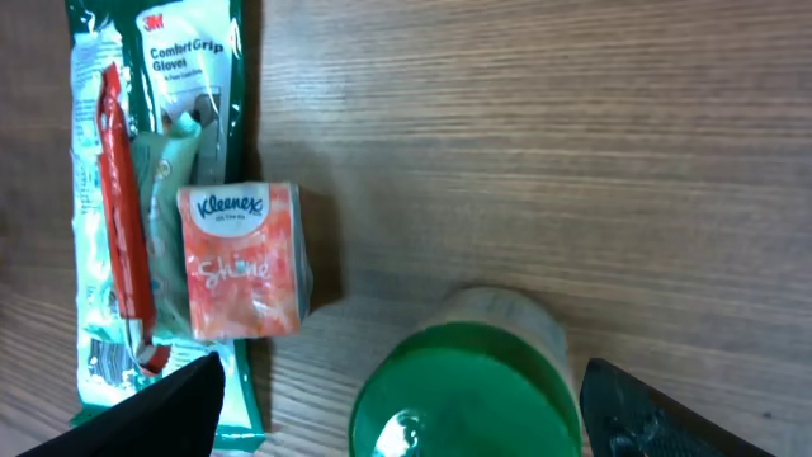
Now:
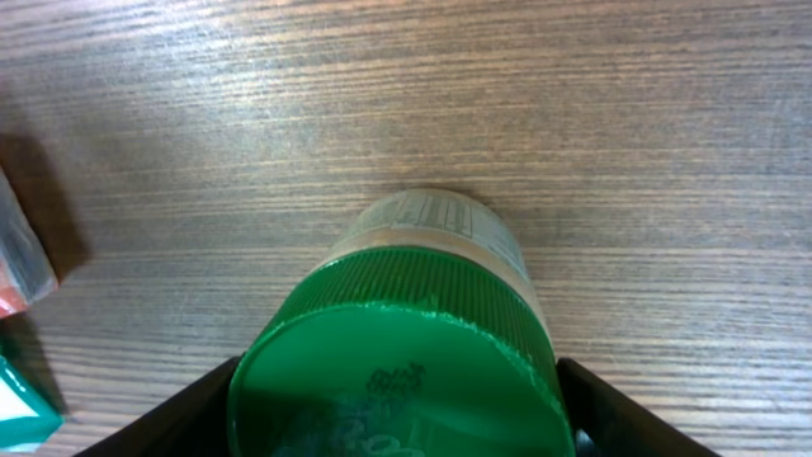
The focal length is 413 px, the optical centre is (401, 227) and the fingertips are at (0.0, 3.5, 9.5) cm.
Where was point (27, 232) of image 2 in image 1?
[307, 269]
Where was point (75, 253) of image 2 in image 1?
[332, 292]
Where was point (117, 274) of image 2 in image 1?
[361, 316]
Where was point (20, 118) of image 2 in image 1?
[329, 183]
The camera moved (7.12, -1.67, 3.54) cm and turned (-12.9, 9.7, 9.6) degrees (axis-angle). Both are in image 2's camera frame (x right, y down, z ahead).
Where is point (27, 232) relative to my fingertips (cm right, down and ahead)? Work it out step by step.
Match in image 1: (307, 269)
Lens distortion: small
With the camera's turn undone = (307, 269) rotated by (12.9, -9.7, -9.6) degrees = (231, 198)
Parallax in x = 231 − 27 = 204 px
Pixels from centre = 231 − 401 = -170 px
Depth = (focal length × move right − pixels from centre × move ahead) / parallax = (413 × 7.12 − (-170) × 3.54) / 204 = (2940.56 − (-601.8)) / 204 = 3542.36 / 204 = 17.4 cm
Right of the camera ≈ -16.0 cm
Down from the camera ≈ 0.2 cm
Offset = (right, down, depth) − fingertips = (-16.0, 0.2, 17.4) − (0.0, 3.5, 9.5) = (-16.0, -3.3, 7.9) cm
If I closed now, would that point be between the fingertips? no
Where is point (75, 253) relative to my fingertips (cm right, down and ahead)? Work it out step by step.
Match in image 1: (332, 292)
Lens distortion: small
With the camera's turn undone = (332, 292) rotated by (12.9, -9.7, -9.6) degrees = (263, 216)
Parallax in x = 263 − 75 = 188 px
Pixels from centre = 263 − 401 = -138 px
Depth = (focal length × move right − pixels from centre × move ahead) / parallax = (413 × 7.12 − (-138) × 3.54) / 188 = (2940.56 − (-488.52)) / 188 = 3429.08 / 188 = 18.2 cm
Right of the camera ≈ -14.6 cm
Down from the camera ≈ 1.1 cm
Offset = (right, down, depth) − fingertips = (-14.6, 1.1, 18.2) − (0.0, 3.5, 9.5) = (-14.6, -2.4, 8.7) cm
If I closed now, would that point be between the fingertips? no
